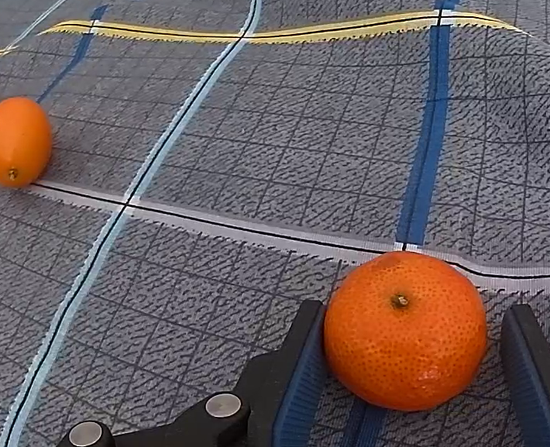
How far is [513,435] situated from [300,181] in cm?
10.6

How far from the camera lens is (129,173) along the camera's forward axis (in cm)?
18.7

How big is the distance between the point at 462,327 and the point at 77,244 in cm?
13.9

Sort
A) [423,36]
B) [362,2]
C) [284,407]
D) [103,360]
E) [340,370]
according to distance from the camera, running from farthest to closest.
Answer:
[362,2], [423,36], [103,360], [340,370], [284,407]

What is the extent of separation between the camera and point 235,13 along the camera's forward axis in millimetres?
247

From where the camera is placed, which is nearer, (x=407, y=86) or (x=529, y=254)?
(x=529, y=254)

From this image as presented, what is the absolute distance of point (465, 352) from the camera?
0.314ft

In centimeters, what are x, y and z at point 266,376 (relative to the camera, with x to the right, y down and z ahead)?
(-0.3, 3.0, 9.2)

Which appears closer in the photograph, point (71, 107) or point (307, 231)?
point (307, 231)

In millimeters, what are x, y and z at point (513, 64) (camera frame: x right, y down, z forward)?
(86, -59, 152)

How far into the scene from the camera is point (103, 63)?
0.246 metres

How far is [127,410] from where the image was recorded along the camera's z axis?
0.426 feet

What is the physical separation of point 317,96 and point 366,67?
2.6cm

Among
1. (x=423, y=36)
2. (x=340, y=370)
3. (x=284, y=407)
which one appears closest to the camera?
(x=284, y=407)

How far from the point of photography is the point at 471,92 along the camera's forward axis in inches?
6.49

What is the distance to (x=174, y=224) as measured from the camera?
16.6 cm

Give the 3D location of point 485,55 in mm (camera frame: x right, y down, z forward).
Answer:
(78, -65, 160)

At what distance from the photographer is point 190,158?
7.28 inches

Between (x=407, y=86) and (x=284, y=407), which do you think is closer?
(x=284, y=407)

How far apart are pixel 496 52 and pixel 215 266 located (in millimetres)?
128

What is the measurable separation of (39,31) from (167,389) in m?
0.292

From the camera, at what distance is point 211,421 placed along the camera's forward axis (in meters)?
0.079

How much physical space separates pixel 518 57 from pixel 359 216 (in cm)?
8.5
